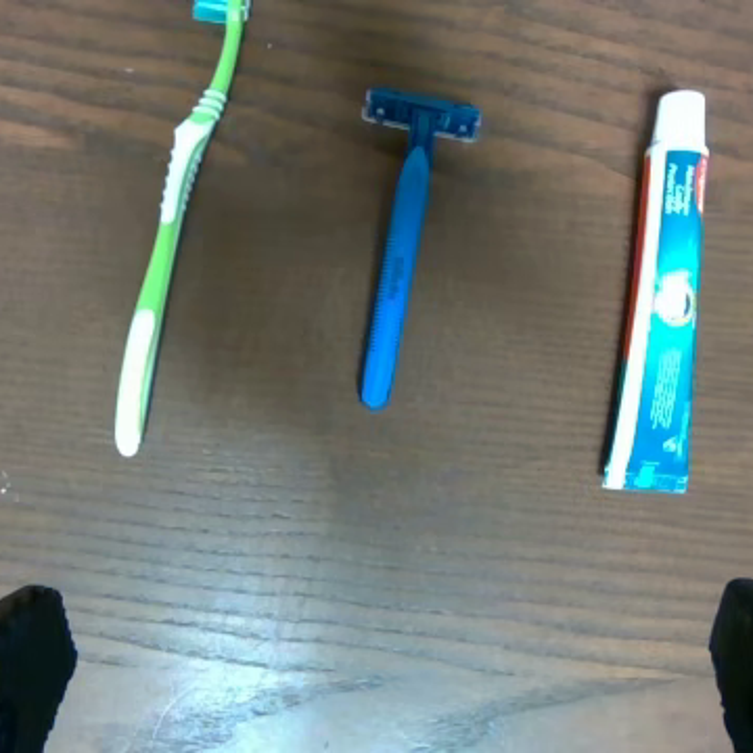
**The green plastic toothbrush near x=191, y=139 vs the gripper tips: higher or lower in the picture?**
The green plastic toothbrush near x=191, y=139 is higher in the picture.

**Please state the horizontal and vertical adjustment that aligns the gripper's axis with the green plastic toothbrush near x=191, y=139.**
Shift 6.4 cm to the left and 4.3 cm up.

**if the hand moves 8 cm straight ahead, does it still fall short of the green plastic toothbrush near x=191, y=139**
Yes.

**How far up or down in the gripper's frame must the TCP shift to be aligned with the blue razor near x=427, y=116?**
The gripper's vertical error to the blue razor near x=427, y=116, expressed in its own frame, is 5.0 cm up.

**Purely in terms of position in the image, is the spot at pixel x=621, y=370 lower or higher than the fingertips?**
The spot at pixel x=621, y=370 is higher in the image.

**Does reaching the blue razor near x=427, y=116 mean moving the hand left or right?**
Right!

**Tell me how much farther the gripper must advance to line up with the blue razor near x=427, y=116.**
That'd be 18.4 cm.

